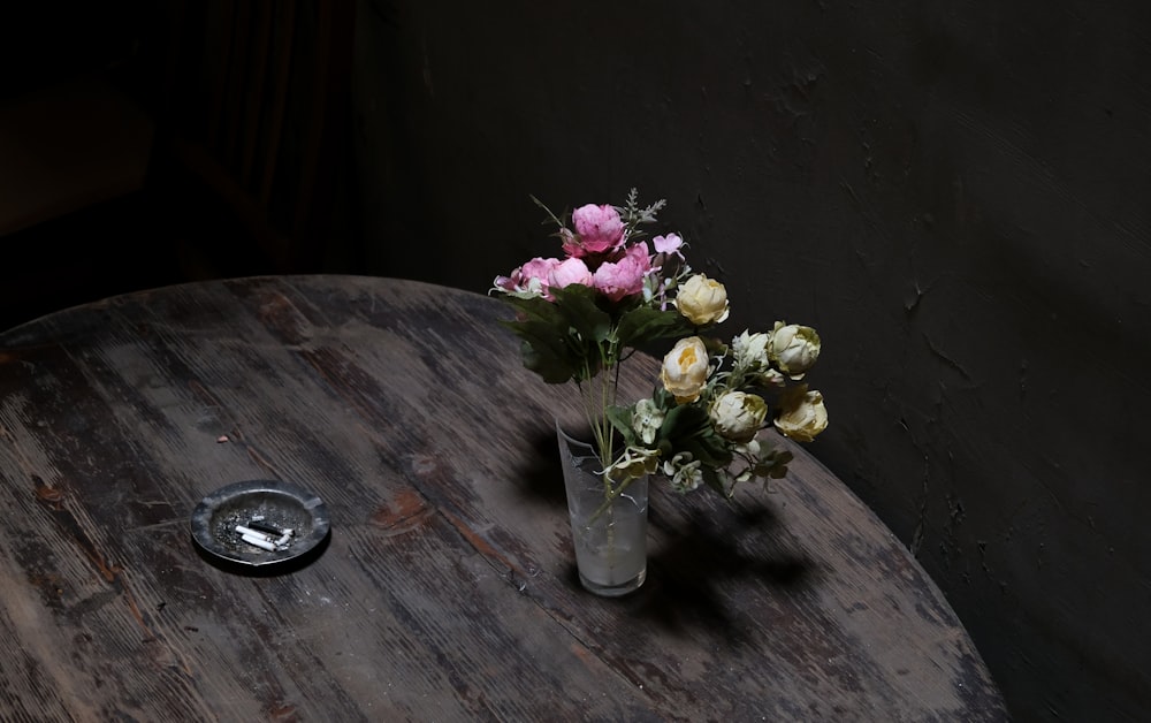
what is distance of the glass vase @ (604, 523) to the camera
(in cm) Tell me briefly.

Measured from the camera, the glass vase @ (604, 523) is 158.5 cm away.

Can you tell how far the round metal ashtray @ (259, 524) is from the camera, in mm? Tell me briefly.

From the viewpoint of this photo, the round metal ashtray @ (259, 524) is 1680 mm away.

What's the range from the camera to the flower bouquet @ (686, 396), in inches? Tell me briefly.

The camera is separated from the flower bouquet @ (686, 396) by 58.4 in.

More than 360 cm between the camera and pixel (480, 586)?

No

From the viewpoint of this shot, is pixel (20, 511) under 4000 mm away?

Yes

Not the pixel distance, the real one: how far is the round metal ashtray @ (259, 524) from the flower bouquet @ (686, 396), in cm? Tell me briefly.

Between the round metal ashtray @ (259, 524) and the flower bouquet @ (686, 396), the distance is 41.3 cm.

